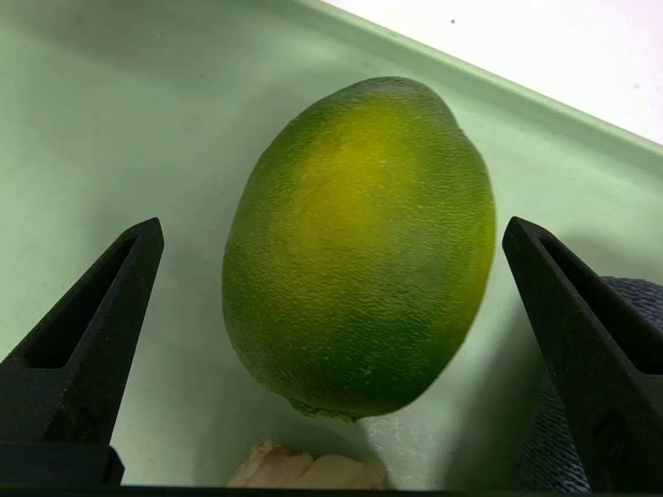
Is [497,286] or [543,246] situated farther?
[497,286]

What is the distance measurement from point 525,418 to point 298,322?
0.104m

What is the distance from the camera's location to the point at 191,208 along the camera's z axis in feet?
0.478

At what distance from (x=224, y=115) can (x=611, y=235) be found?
13.5 cm

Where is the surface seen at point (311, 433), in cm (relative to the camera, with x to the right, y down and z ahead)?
(-0.7, 6.2, 14.9)

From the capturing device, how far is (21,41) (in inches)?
5.55

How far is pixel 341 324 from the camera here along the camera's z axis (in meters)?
0.091

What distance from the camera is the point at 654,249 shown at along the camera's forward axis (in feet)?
0.521

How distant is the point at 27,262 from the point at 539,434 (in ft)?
0.548

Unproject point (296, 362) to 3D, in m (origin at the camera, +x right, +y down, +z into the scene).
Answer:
(-0.008, 0.024, 0.095)

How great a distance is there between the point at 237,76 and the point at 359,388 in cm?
10.8

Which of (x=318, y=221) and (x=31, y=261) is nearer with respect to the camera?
(x=318, y=221)

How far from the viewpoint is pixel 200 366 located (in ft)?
0.479

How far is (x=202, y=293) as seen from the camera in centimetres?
14.6

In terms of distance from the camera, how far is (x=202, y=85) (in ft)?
0.479

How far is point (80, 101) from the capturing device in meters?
0.143

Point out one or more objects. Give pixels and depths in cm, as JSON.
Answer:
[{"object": "green mango", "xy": [358, 248], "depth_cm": 9.0}]

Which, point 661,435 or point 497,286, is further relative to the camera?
point 497,286
